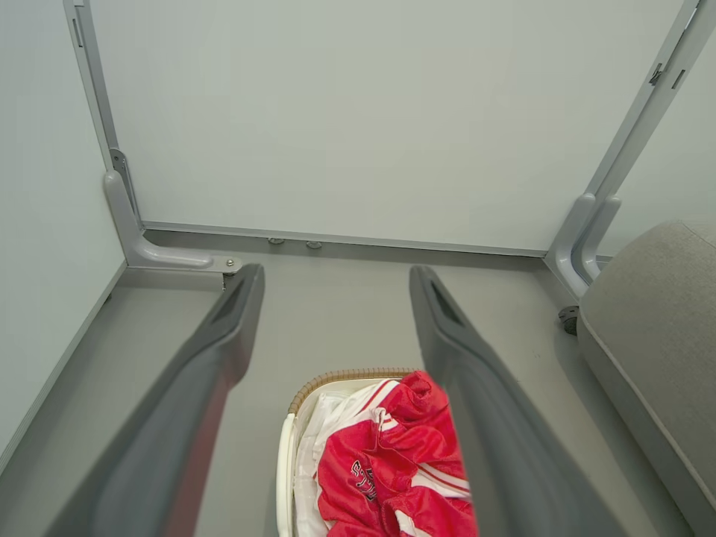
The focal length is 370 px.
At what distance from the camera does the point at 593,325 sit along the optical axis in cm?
65.2

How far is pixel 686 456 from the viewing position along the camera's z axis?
1.587 ft

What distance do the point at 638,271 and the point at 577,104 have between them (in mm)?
327

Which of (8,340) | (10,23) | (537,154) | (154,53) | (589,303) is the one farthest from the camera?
(537,154)

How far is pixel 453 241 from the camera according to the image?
0.857 meters

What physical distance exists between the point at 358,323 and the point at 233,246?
13.89 inches

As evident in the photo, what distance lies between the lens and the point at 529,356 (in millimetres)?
741

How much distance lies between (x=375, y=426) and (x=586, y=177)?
69.4 centimetres

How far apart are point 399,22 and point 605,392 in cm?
74.1

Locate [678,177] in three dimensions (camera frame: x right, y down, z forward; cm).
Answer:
(69.4, -19.7, 81.6)

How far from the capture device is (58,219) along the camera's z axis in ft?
1.428

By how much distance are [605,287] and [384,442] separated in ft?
1.556

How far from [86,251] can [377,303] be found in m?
0.536

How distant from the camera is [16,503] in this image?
15.81 inches

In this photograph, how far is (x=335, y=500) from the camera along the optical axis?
1.272 ft

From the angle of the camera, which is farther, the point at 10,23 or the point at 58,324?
the point at 58,324

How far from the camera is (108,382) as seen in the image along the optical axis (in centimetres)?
54.3

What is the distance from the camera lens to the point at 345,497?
15.30 inches

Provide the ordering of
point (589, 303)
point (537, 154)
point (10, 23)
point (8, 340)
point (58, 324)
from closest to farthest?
1. point (10, 23)
2. point (8, 340)
3. point (58, 324)
4. point (589, 303)
5. point (537, 154)

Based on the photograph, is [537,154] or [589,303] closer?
[589,303]

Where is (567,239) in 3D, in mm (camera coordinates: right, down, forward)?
(480, -67, 869)

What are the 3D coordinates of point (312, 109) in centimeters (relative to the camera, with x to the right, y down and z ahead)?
(-8.0, -28.4, 63.5)

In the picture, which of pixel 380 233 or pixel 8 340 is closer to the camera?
pixel 8 340
